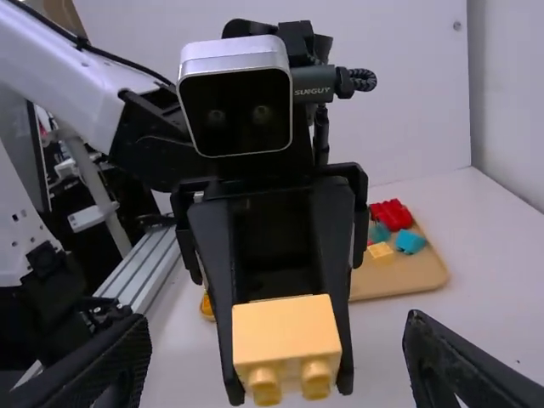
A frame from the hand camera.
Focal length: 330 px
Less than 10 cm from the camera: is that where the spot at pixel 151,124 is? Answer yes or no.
no
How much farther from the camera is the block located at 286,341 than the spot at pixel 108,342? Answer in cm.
2.3 cm
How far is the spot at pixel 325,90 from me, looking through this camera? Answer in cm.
13.3 cm
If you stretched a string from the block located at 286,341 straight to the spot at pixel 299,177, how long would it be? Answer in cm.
9.0 cm
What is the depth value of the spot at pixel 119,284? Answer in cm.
63.2 cm
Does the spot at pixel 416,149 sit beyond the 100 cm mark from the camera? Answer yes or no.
no
